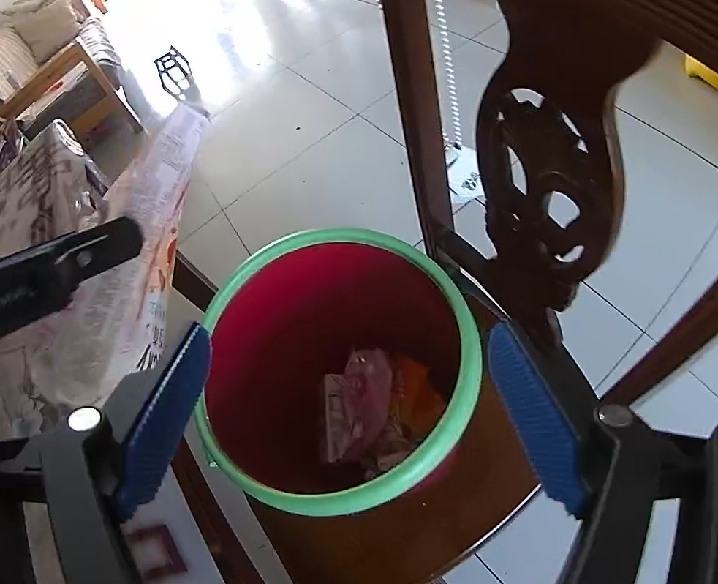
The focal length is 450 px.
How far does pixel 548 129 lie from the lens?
292 mm

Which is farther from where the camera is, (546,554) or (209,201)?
(209,201)

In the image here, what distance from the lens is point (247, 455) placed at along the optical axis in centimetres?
37.4

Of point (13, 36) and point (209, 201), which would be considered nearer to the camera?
point (209, 201)

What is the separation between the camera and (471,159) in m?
1.258

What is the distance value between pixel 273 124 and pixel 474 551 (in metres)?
1.604

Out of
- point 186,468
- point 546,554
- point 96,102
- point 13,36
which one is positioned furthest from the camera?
point 13,36

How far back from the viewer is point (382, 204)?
1285 mm

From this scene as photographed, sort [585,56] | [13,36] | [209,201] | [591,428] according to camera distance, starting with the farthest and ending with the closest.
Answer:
[13,36] → [209,201] → [585,56] → [591,428]

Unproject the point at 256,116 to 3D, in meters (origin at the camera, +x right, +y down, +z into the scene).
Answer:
(-0.428, -0.713, 1.722)

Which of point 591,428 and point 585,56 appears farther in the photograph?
point 585,56

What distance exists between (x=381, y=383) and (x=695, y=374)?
770mm

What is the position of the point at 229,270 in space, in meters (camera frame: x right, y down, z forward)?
(-0.396, -0.059, 1.340)

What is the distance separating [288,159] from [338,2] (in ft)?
4.054

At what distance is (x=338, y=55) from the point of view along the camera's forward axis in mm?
1776

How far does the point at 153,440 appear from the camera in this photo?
81mm

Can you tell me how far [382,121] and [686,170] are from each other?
1016 mm

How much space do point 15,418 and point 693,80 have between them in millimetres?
1880

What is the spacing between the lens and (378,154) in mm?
1389

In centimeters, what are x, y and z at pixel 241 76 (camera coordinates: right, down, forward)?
(-57.7, -103.0, 195.2)

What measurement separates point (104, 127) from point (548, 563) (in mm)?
2669

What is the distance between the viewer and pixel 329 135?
59.48 inches

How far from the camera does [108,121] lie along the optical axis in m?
2.091
